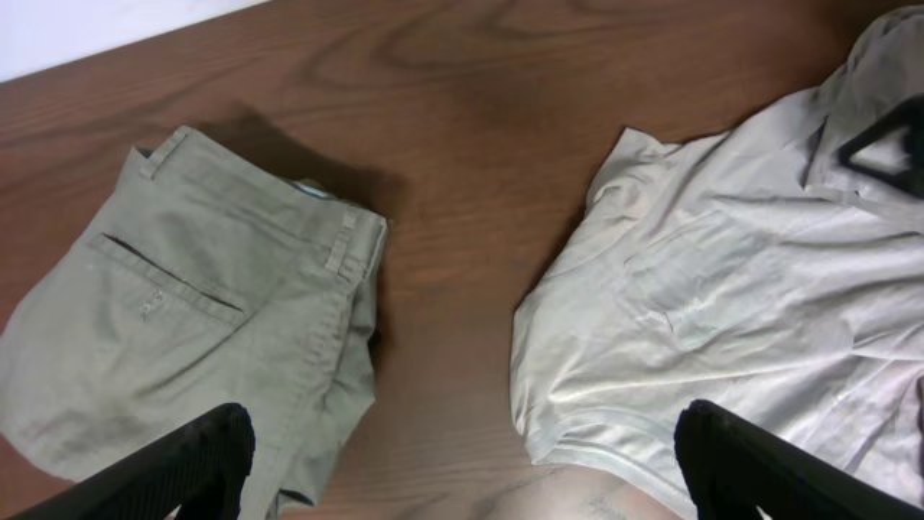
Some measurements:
The lateral move that lines the hand up with the cloth near column 199, row 309 is 192 mm to the left.
The cloth near column 199, row 309 lies ahead of the gripper tips, along the gripper axis, by 217 mm.
